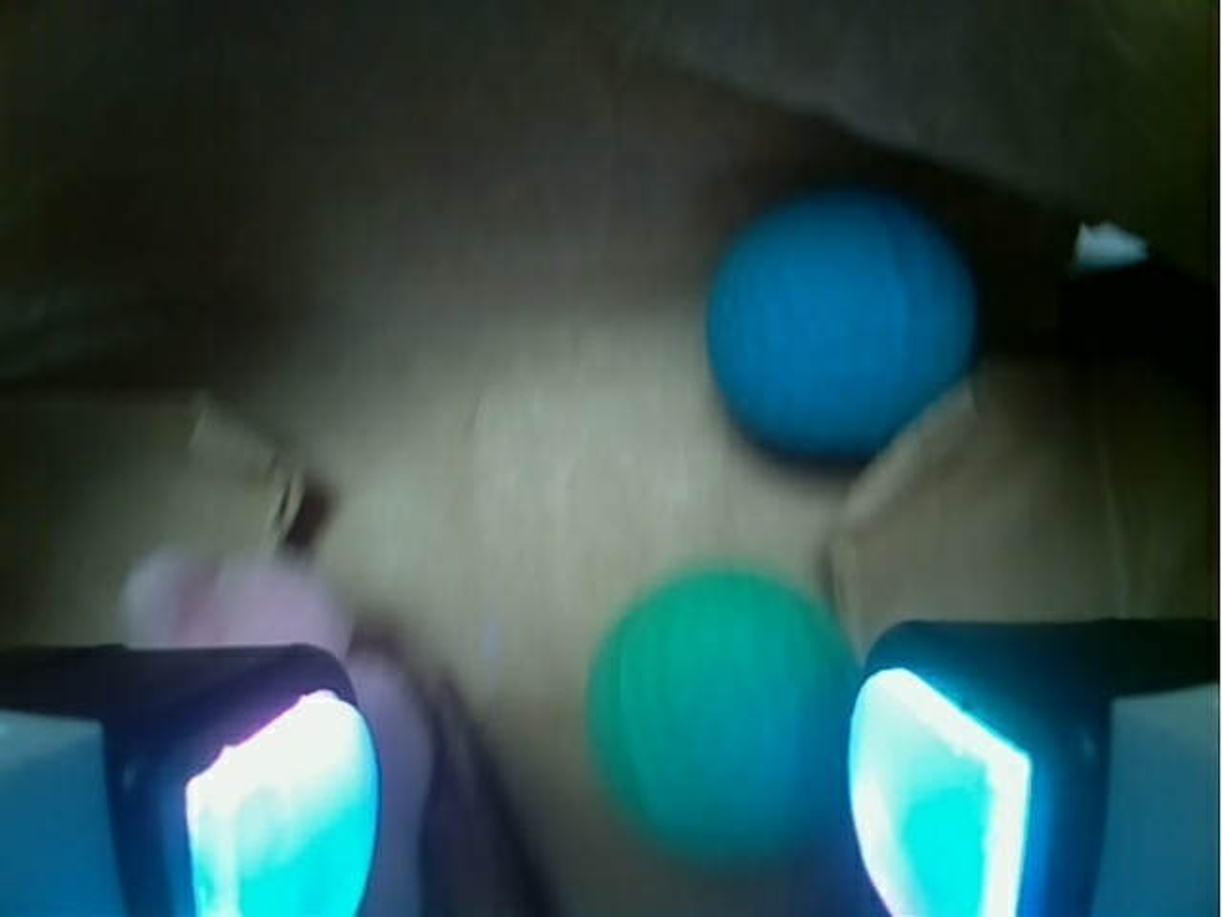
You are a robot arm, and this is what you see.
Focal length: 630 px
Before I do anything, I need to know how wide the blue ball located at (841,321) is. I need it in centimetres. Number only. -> 4.2
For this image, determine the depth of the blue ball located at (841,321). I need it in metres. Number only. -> 0.091
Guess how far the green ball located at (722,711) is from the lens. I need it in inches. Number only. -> 3.0
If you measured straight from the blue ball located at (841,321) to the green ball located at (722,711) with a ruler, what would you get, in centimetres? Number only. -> 5.7
